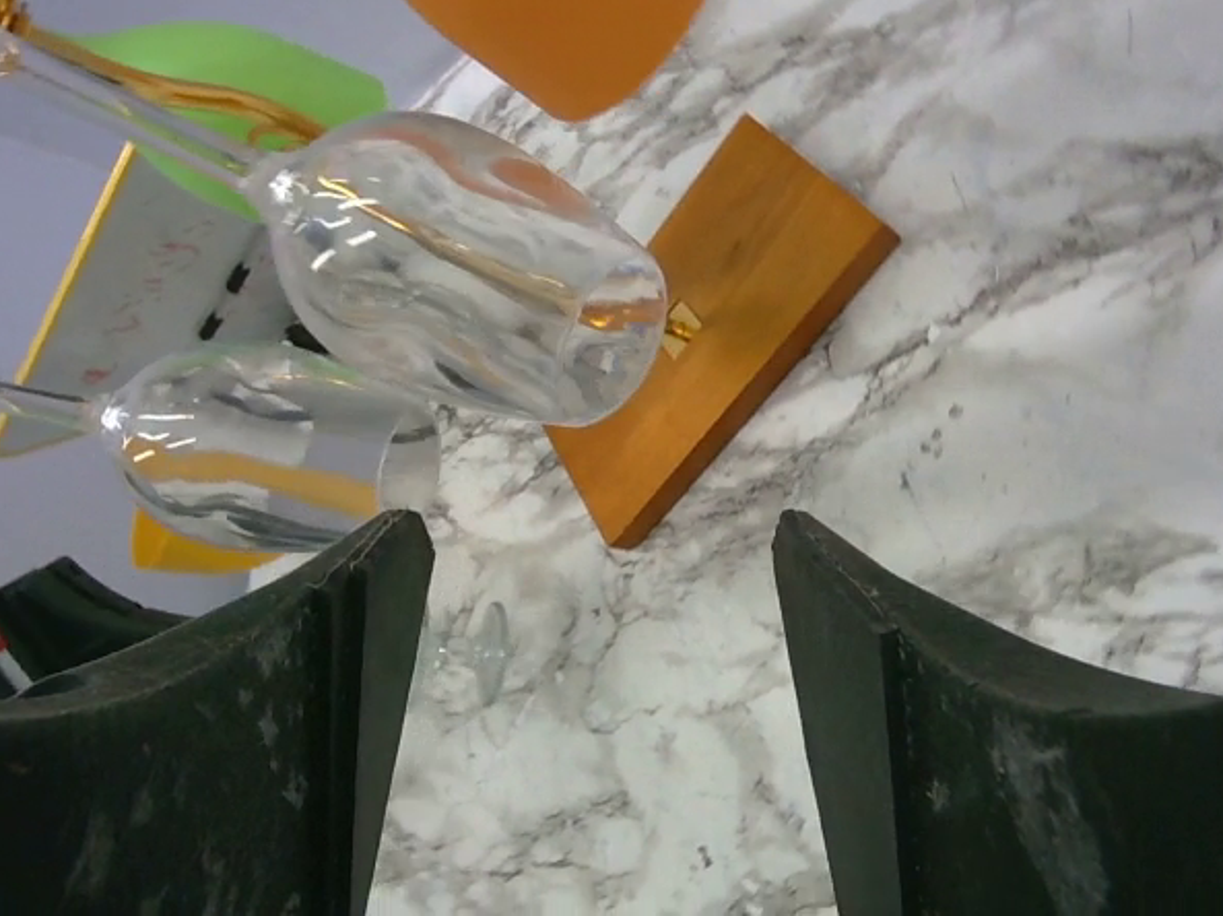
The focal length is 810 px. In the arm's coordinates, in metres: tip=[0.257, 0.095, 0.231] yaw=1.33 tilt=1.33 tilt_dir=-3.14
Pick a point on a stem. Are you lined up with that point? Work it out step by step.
Stem: pixel (48, 75)
Where the gripper would land if it went straight down: (1041, 624)
Gap right in the picture: about -0.138 m
Gap up in the picture: about 0.145 m
Picture right, in the arm's axes = (cos(yaw), sin(yaw)) = (cos(1.33), sin(1.33)) = (0.238, 0.971)
Picture up, in the arm's axes = (-sin(yaw), cos(yaw)) = (-0.971, 0.238)
Move = gap right * picture right + gap up * picture up = -0.138 * (0.238, 0.971) + 0.145 * (-0.971, 0.238) = (-0.174, -0.099) m
New position = tip + move = (0.257, 0.095) + (-0.174, -0.099) = (0.083, -0.004) m
Distance to move = sqrt((-0.174)^2 + (-0.099)^2) = 0.200 m
Lined up (within 0.02 m)? 0.200 >= 0.02, so no
